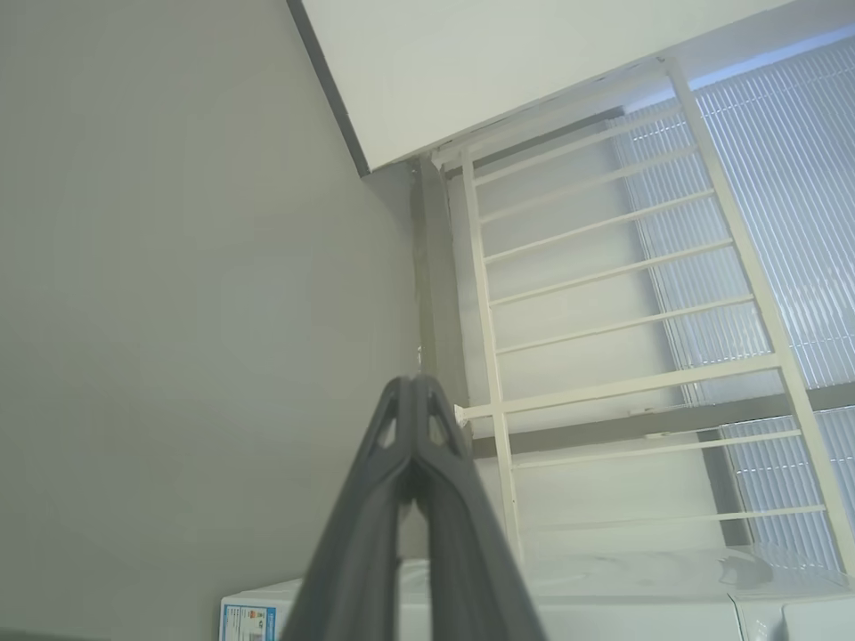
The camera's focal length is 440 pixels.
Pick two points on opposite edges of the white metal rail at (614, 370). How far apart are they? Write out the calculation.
True size ≈ 72.8 cm
Edges: (485, 417), (778, 311)
Size in the image = √((778 - 485)² + (417 - 311)²) = 312 px
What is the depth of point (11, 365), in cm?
49.6
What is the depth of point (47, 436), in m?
0.508
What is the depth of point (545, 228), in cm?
130.7
